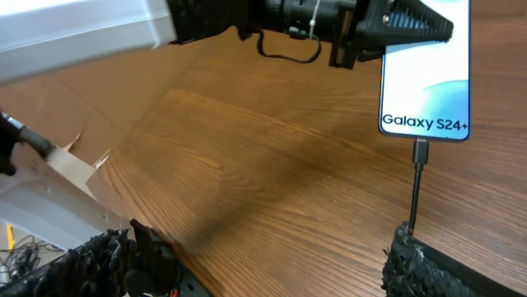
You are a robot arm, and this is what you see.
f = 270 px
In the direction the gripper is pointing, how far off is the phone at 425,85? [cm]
16.6cm in the pointing direction.
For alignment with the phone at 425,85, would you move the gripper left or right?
My answer: right.
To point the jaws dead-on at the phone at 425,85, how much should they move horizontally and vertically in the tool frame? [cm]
It's 14.4cm to the right and 2.4cm up in the gripper's frame.
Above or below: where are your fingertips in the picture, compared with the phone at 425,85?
The fingertips appear below the phone at 425,85 in the picture.
